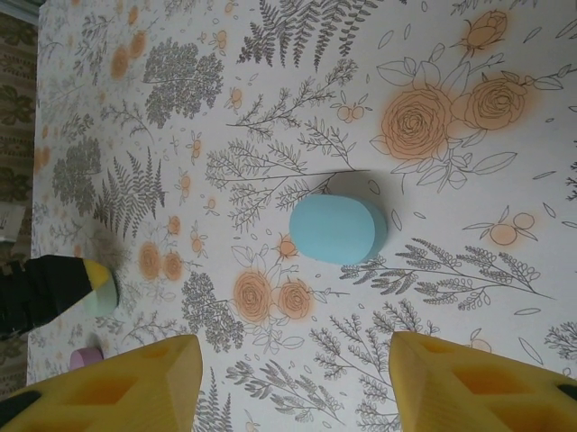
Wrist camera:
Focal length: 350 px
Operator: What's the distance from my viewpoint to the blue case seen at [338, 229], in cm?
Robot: 20.4
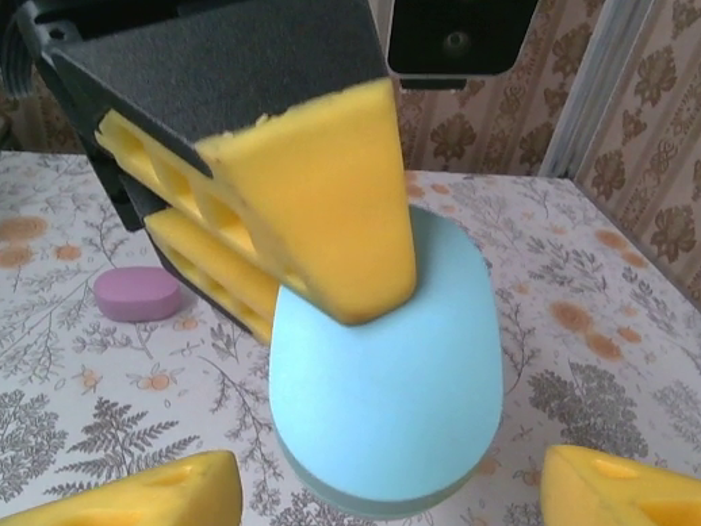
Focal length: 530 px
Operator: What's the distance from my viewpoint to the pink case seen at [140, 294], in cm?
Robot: 39.5
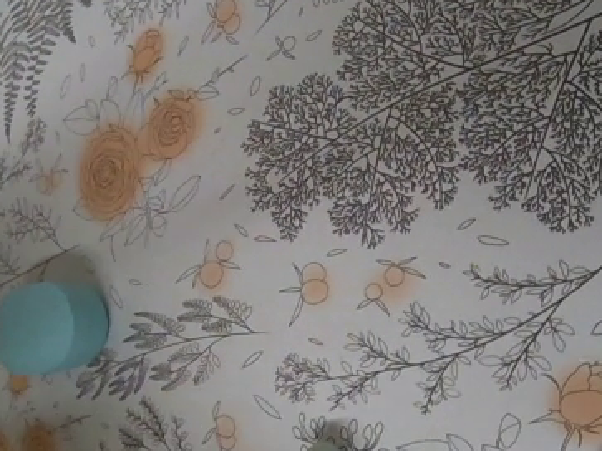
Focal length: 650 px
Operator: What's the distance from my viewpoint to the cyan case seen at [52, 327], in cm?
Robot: 26.9
